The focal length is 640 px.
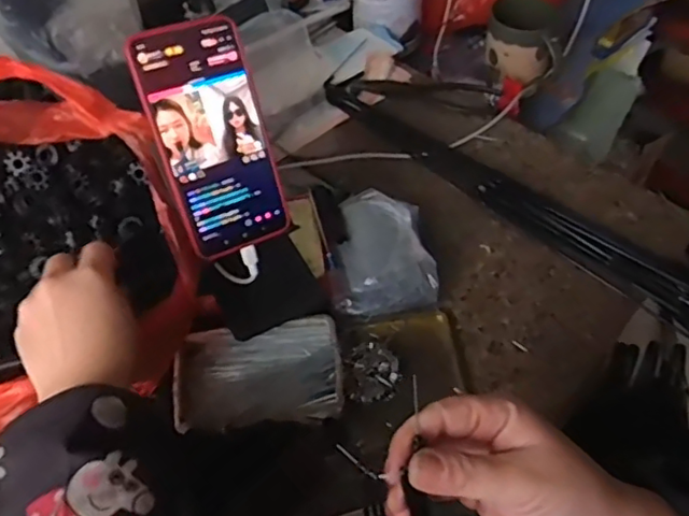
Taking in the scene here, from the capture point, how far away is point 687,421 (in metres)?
1.215

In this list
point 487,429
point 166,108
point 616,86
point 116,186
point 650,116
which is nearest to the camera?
point 487,429

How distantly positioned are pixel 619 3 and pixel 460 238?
65.0 centimetres

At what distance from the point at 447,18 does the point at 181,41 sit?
510mm

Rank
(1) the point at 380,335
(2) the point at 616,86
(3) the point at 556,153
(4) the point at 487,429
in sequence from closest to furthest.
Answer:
(4) the point at 487,429 → (1) the point at 380,335 → (3) the point at 556,153 → (2) the point at 616,86

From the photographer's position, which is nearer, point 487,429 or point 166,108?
point 487,429

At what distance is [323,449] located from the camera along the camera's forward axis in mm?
496

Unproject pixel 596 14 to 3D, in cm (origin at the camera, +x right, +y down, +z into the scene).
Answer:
(40.6, -39.2, 100.8)

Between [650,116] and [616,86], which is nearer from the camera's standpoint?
[616,86]

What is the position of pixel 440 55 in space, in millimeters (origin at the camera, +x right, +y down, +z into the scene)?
(130, -273, 854)

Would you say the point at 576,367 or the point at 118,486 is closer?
the point at 118,486

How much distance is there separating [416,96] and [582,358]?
0.372 meters

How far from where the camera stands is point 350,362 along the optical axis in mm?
530

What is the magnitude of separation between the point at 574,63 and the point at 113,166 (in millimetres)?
609

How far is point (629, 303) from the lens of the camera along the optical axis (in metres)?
0.566

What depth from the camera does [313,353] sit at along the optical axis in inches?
20.83

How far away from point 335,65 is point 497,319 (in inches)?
15.15

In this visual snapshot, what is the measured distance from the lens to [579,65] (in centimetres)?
84.3

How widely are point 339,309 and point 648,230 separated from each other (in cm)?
31.5

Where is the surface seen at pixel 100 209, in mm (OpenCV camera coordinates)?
(-187, -38, 504)

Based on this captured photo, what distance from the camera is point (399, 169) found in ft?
2.209

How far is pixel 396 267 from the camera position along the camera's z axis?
550mm

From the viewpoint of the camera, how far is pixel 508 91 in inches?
30.43
